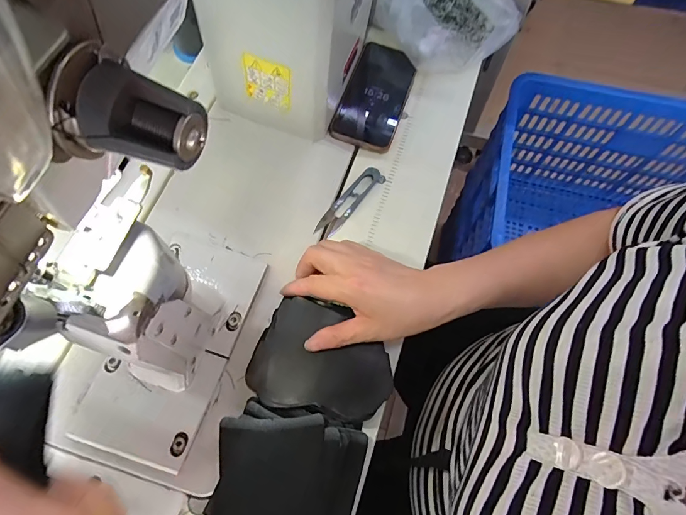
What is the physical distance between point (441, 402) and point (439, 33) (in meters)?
0.43

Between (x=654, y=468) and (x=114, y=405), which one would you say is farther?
(x=114, y=405)

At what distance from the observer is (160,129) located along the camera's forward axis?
0.10m

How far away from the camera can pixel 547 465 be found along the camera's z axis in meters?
0.21

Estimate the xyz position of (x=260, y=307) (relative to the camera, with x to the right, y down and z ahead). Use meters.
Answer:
(-0.083, 0.050, 0.390)

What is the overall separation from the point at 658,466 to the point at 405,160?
0.37 meters

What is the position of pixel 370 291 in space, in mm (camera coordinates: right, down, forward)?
(23, 29, 331)

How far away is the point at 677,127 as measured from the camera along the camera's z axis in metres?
0.78

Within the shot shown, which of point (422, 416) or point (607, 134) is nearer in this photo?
point (422, 416)

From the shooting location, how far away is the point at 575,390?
21.9cm

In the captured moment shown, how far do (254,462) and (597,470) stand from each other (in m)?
0.25

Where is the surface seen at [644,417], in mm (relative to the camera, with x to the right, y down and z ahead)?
(146, 77, 188)

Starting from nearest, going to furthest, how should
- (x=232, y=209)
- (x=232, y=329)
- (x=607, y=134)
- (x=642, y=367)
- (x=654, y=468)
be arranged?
(x=654, y=468) → (x=642, y=367) → (x=232, y=329) → (x=232, y=209) → (x=607, y=134)

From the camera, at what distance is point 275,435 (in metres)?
0.33

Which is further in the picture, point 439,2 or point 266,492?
point 439,2

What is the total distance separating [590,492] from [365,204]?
0.32 m

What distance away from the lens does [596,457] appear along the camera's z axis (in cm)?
19.3

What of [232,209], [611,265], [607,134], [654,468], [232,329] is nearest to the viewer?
[654,468]

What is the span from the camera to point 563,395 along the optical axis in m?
0.22

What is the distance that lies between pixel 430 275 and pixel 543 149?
72.6cm

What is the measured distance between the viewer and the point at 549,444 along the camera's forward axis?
0.701 ft

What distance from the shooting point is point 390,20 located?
48.7 centimetres

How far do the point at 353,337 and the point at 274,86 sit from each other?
262mm
